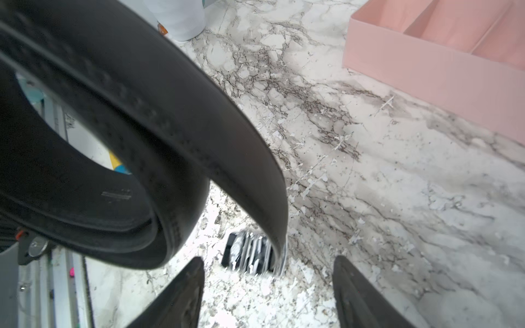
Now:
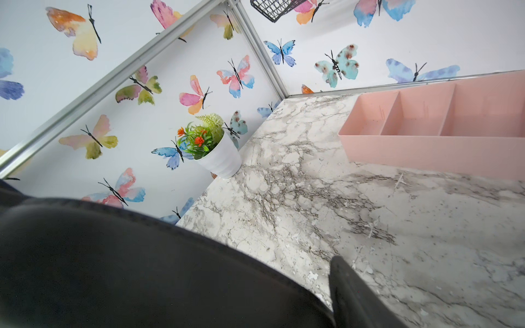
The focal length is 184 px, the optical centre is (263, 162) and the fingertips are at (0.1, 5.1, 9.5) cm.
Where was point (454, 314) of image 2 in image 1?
[386, 226]
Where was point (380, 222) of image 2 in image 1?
[351, 137]
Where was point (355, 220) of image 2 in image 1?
[327, 129]
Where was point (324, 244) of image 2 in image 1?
[286, 145]
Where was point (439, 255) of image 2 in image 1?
[395, 179]
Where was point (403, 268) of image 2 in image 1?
[358, 182]
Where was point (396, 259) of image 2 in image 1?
[354, 174]
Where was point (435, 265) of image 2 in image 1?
[387, 186]
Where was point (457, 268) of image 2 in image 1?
[405, 193]
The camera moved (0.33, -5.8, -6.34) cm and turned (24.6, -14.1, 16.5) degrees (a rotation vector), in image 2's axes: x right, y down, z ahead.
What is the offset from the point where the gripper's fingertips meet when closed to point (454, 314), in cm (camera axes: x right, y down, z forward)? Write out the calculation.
Match in image 1: (386, 226)
Lens distortion: small
Corrected for the turn = (386, 226) rotated by (-24.6, 14.1, -16.5) degrees = (561, 300)
Shift in x = 561 - 454 = 107 px
Pixels from centre = 561 - 263 = 298 px
Depth = (focal length * move right - pixels from centre * move ahead) / shift = (184 * 0.33 - 298 * (-6.34)) / 107 = (60.72 - (-1889.32)) / 107 = 1950.04 / 107 = 18.2 cm
Right of the camera ≈ 19.0 cm
Down from the camera ≈ 14.1 cm
From the fingertips = (right, down, depth) - fingertips = (19.0, 14.1, 18.2) - (0.1, 5.1, 9.5) = (18.9, 9.0, 8.7) cm
Is that point where the fingertips would close? no
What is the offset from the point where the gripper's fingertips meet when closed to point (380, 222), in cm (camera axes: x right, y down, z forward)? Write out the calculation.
Match in image 1: (351, 137)
Lens distortion: small, but non-square pixels can throw off triangulation
Estimated depth ≈ 28.3 cm
Right of the camera ≈ 17.9 cm
Down from the camera ≈ 8.6 cm
From the fingertips = (right, down, depth) - fingertips = (17.9, 8.6, 28.3) - (0.1, 5.1, 9.5) = (17.8, 3.5, 18.8) cm
Is that point where the fingertips would close? no
